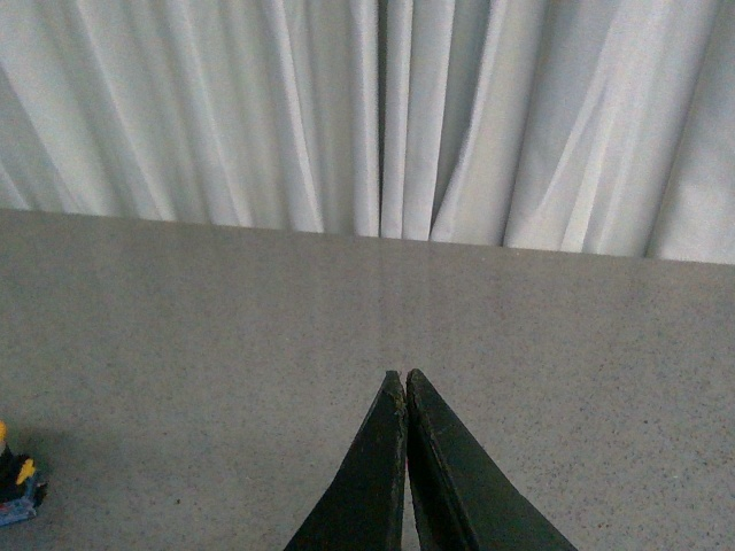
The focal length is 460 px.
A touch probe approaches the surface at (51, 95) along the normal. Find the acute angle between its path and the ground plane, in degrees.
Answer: 3°.
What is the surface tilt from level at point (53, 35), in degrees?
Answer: 87°.
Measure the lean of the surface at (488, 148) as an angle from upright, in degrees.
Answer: 9°.
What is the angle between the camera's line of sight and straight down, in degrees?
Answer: 58°.
